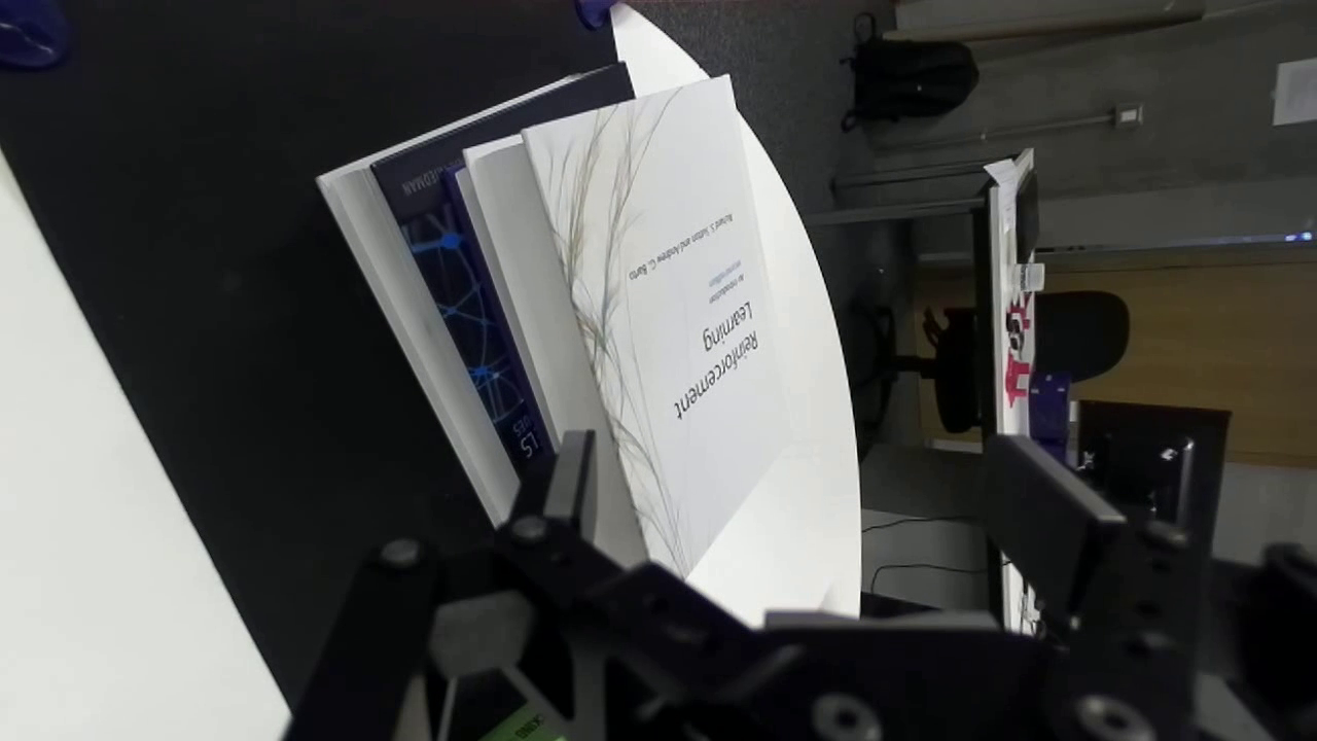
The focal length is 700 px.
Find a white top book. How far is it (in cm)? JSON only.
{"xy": [638, 163], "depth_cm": 33.1}
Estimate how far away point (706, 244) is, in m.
0.383
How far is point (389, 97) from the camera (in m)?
0.357
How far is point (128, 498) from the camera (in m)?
0.272
